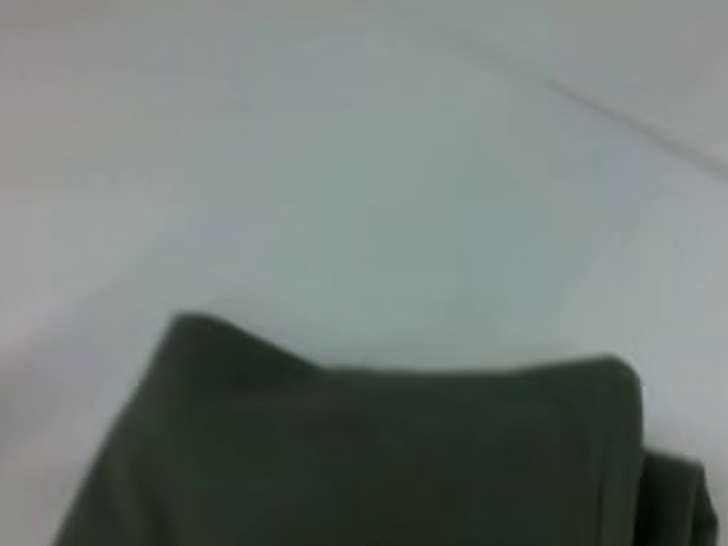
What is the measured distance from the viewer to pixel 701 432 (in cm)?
33.0

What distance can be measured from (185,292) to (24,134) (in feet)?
0.549

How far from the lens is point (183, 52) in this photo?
0.527m

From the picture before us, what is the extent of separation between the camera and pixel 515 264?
0.394 meters

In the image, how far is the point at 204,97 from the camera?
0.500 meters

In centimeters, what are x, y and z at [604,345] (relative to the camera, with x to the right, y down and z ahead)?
(10.0, 3.0, 36.0)

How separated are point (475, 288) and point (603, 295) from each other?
0.056 m

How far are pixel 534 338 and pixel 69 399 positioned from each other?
0.207 metres

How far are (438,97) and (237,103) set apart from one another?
0.115 m

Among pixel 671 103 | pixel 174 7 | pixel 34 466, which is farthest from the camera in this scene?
pixel 174 7

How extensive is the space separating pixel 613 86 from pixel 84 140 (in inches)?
11.46

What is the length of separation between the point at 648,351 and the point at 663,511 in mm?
75

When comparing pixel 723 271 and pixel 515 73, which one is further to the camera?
pixel 515 73

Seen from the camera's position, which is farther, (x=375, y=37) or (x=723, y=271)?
(x=375, y=37)

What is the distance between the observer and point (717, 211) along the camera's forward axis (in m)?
0.393

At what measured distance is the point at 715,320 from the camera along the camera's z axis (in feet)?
1.180

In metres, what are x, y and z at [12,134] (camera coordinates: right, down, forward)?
(-0.203, -0.080, 0.506)

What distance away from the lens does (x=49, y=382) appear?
396mm

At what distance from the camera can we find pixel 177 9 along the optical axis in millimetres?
554

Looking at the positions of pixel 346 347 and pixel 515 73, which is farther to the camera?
pixel 515 73

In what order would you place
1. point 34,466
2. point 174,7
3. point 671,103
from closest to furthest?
point 34,466, point 671,103, point 174,7

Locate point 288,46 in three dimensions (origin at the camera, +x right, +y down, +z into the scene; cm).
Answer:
(-4.5, -13.5, 51.6)

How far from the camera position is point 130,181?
1.532 feet
